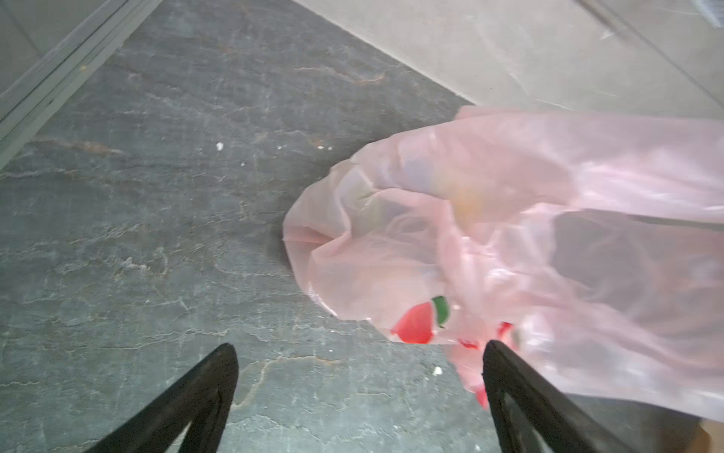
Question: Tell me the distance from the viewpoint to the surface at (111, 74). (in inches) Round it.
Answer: 12

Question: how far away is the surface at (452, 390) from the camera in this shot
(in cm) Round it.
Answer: 32

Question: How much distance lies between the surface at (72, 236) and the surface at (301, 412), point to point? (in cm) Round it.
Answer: 26

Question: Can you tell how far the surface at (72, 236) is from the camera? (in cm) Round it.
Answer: 23

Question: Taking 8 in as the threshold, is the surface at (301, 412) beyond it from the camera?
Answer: yep

